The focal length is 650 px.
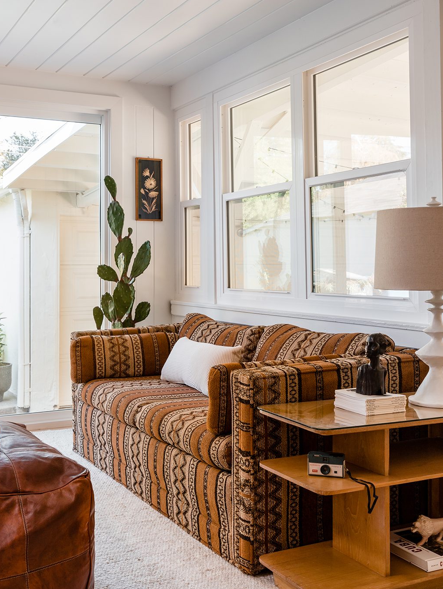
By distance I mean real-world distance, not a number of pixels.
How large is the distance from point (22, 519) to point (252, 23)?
2.94 metres

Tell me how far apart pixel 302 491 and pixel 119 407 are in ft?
3.98

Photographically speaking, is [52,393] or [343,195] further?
[52,393]

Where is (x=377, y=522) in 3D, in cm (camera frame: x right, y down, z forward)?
(50, 72, 205)

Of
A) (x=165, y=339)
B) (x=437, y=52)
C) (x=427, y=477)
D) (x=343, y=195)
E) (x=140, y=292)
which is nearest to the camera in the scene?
(x=427, y=477)

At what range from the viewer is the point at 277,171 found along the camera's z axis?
3.81 meters

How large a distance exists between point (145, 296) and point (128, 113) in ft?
4.37

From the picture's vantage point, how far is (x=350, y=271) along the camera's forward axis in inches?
128

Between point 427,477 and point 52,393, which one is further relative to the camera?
point 52,393

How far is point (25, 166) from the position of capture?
4518 millimetres

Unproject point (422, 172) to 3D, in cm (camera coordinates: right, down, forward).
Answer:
(86, -52, 281)

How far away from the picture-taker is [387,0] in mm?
2998

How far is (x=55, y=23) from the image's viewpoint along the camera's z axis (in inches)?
142

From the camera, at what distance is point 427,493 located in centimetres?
251

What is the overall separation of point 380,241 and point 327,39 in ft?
5.17

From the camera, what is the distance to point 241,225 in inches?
164

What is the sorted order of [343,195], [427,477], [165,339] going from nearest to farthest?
[427,477] < [343,195] < [165,339]

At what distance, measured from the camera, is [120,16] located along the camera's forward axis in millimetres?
3522

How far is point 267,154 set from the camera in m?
3.90

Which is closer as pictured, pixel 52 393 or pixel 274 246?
pixel 274 246

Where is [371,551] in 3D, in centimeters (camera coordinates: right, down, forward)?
(48, 83, 208)

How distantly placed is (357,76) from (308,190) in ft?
2.02

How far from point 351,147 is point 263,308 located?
3.58 feet
